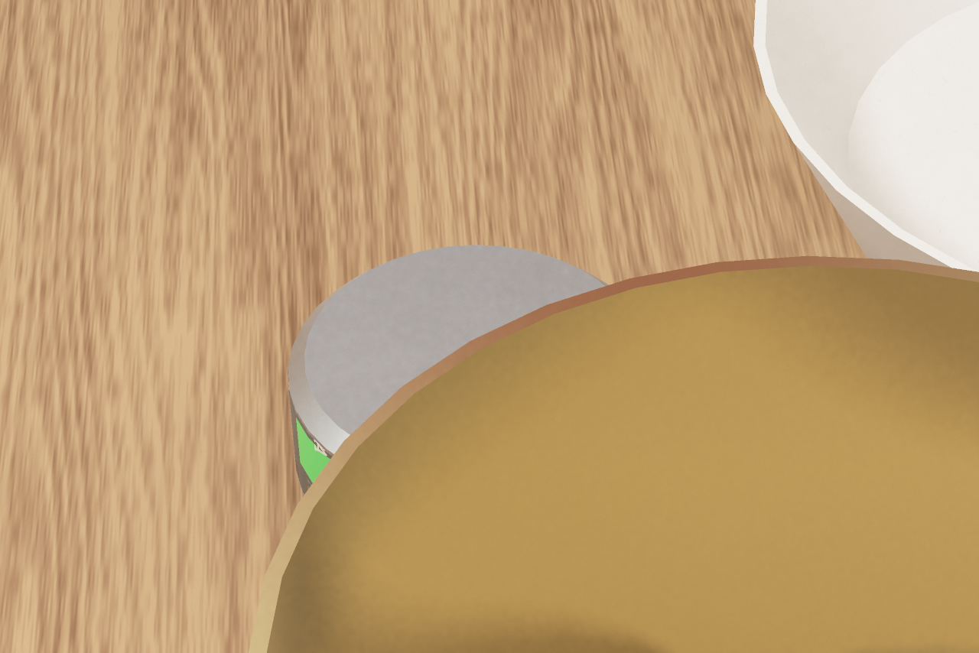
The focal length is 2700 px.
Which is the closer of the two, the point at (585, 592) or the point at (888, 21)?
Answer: Going with the point at (585, 592).
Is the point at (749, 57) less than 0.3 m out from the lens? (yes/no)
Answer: No
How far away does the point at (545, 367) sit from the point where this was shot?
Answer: It's 0.512 m away.
